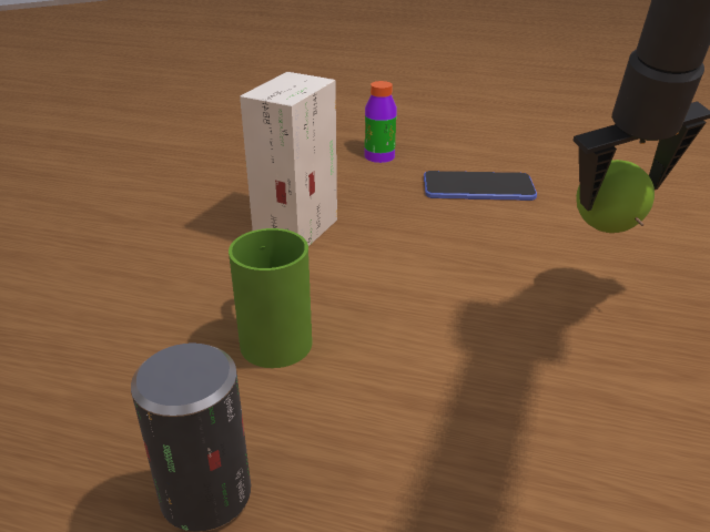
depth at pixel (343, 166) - 96.3 centimetres
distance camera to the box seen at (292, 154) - 69.5 centimetres
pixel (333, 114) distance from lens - 75.0 centimetres
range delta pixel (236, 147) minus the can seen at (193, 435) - 61.0 centimetres
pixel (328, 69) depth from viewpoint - 135.0 centimetres
